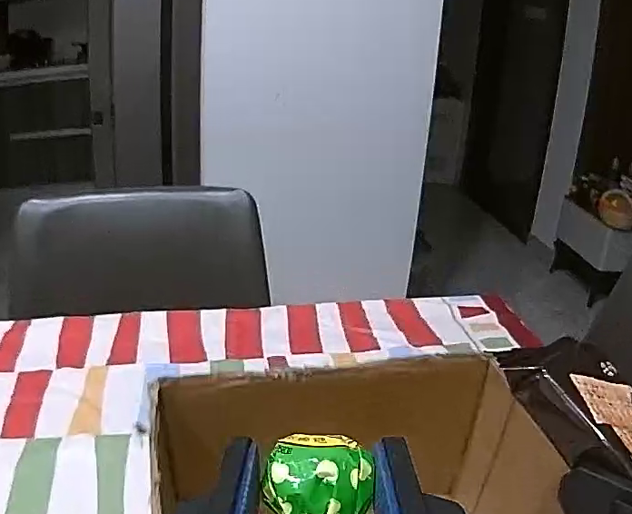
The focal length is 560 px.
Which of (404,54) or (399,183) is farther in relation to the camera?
(399,183)

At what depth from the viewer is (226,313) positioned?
2.245 feet

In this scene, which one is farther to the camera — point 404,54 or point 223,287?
point 404,54

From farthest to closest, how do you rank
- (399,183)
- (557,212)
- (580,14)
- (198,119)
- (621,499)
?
(557,212) → (580,14) → (399,183) → (198,119) → (621,499)

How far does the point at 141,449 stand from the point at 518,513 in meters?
0.323

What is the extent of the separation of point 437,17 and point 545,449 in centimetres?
126.2

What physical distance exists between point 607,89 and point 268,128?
1781 mm

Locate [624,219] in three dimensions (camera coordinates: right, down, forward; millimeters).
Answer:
(1325, -189, 2147)

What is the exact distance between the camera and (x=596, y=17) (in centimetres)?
216.5

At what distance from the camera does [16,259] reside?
0.721 meters

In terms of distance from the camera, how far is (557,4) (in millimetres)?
2465

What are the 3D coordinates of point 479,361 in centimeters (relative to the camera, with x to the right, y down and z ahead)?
(11.3, 7.1, 36.8)

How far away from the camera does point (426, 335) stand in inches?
26.30

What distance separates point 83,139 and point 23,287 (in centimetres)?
266.9

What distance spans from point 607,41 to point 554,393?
2596 millimetres

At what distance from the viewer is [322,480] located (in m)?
0.107

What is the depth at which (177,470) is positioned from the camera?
0.353 meters

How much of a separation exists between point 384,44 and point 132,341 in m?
1.031

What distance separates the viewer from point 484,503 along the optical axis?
37.4 centimetres

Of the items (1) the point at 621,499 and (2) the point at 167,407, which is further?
(2) the point at 167,407

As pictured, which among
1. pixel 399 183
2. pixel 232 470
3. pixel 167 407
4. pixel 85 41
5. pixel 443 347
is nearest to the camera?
pixel 232 470

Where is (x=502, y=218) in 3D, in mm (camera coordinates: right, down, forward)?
(1097, -241, 3167)

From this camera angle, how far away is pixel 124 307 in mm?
754
